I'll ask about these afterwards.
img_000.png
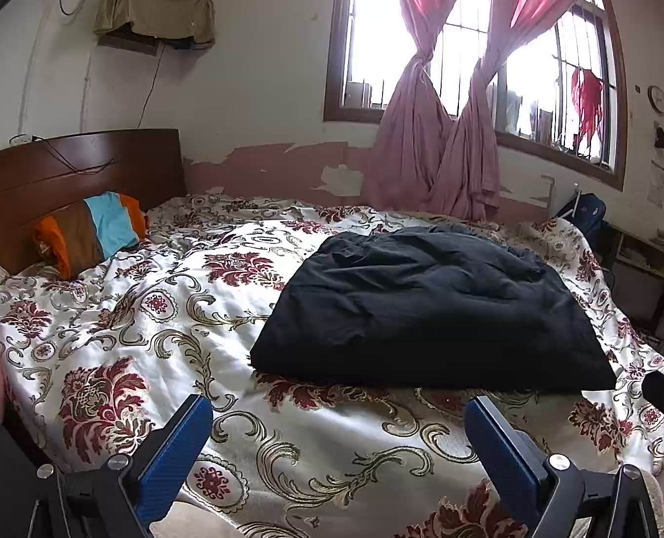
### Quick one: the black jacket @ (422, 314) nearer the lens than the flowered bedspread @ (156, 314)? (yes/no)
Yes

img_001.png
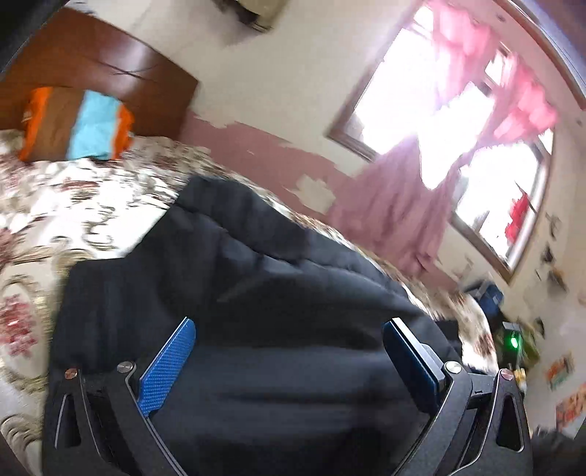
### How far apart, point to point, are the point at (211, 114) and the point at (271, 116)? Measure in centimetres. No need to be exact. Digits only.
39

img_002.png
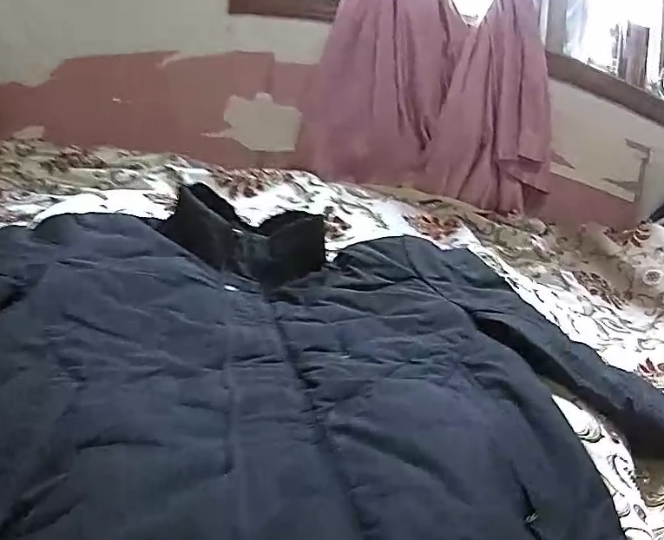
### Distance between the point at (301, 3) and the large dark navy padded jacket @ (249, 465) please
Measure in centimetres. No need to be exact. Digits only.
138

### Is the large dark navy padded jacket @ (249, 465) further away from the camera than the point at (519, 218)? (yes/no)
No

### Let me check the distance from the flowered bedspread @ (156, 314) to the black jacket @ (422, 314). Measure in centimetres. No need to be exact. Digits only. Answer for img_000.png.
39

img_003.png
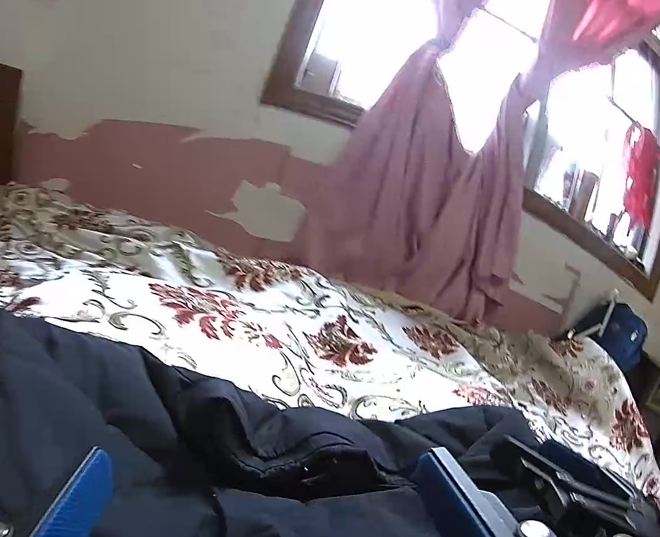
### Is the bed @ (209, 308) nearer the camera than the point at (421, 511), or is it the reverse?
point at (421, 511)

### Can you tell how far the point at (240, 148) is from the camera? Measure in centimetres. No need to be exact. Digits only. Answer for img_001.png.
118

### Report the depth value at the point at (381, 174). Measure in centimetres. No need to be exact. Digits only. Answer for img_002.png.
145

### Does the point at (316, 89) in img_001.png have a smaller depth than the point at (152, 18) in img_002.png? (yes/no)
Yes

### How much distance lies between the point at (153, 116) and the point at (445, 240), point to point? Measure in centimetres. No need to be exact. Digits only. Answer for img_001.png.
178

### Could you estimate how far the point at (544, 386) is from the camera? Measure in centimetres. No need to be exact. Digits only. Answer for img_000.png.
31

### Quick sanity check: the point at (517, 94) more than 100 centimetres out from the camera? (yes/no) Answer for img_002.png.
Yes

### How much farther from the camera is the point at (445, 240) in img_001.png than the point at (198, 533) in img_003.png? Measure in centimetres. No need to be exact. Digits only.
99

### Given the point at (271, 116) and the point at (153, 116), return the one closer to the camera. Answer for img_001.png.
point at (153, 116)

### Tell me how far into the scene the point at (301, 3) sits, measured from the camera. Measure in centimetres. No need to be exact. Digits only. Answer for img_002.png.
137

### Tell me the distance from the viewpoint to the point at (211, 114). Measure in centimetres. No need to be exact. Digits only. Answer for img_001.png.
113

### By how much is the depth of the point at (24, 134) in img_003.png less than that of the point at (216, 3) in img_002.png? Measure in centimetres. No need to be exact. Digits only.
39

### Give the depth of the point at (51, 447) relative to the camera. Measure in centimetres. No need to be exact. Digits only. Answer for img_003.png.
12

